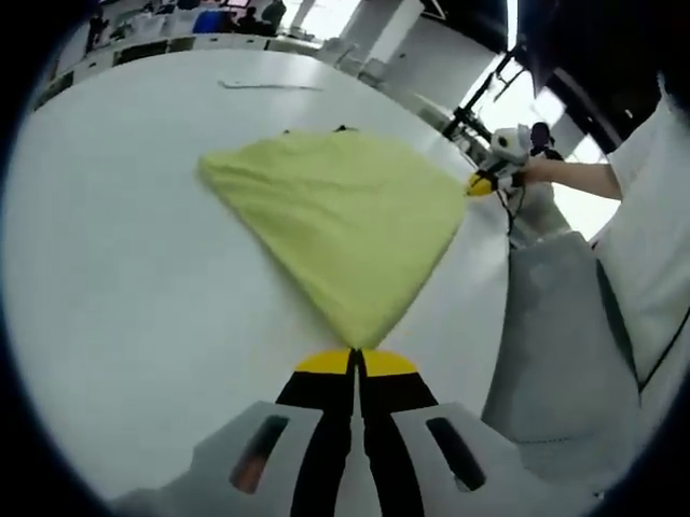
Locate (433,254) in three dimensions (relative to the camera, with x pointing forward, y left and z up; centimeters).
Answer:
(23.2, -8.4, -0.1)

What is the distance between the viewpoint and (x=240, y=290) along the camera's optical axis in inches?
5.05

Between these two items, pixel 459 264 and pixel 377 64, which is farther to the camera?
pixel 377 64

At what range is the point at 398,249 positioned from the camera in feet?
0.674

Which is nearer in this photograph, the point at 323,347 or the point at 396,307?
the point at 323,347

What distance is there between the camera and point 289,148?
0.726ft

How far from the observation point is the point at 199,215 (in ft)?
0.463

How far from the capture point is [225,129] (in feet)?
0.698

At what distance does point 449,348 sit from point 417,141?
496 mm

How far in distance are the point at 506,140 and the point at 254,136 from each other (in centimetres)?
43.1

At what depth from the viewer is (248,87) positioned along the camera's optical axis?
31.8cm

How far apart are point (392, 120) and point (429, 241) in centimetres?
45.9

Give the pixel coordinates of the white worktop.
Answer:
(119, 291)

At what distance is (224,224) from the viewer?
0.485ft

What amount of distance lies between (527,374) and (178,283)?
360 mm

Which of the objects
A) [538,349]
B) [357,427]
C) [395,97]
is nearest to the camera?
[357,427]

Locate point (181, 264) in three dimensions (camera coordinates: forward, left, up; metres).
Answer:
(0.116, 0.111, -0.007)

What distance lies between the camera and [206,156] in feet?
0.562
